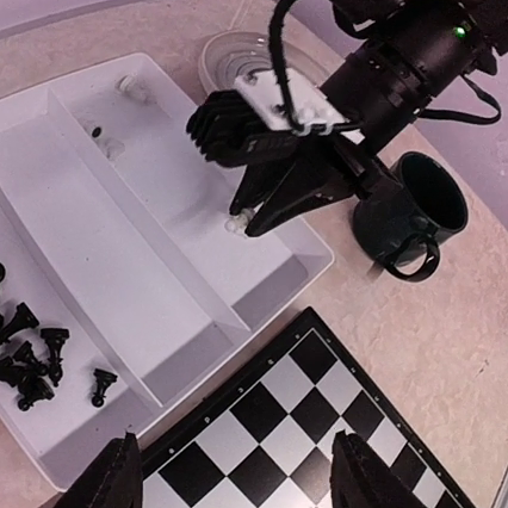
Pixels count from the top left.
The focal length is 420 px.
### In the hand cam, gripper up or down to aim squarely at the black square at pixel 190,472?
Down

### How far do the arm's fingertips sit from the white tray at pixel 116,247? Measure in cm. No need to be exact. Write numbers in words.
Twenty-three centimetres

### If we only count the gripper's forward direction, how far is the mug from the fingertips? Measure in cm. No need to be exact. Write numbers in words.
Twenty-five centimetres

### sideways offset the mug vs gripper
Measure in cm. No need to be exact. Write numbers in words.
Right sixteen centimetres

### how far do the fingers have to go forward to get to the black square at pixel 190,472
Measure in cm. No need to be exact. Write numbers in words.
Nine centimetres

